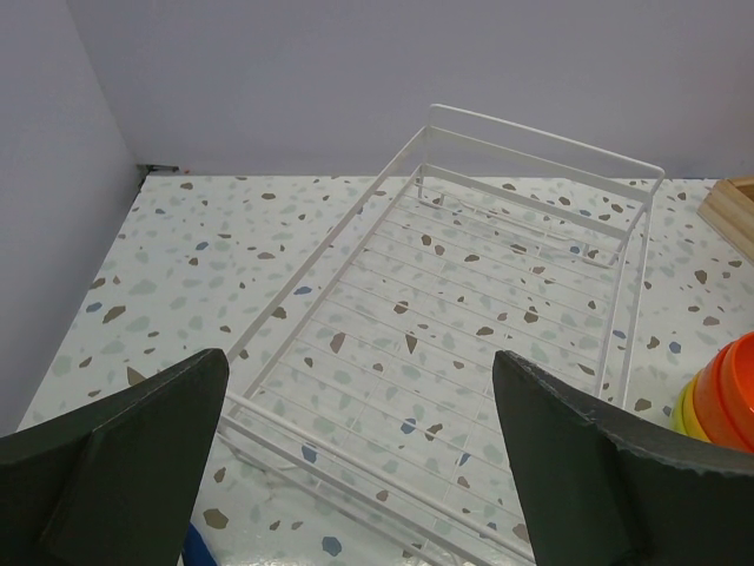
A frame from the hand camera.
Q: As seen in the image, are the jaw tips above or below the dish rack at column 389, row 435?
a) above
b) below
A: a
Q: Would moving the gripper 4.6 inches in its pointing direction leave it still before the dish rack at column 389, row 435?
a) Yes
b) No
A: b
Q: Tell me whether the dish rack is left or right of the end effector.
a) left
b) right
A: b
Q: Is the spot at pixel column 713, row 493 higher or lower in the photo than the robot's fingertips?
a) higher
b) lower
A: b
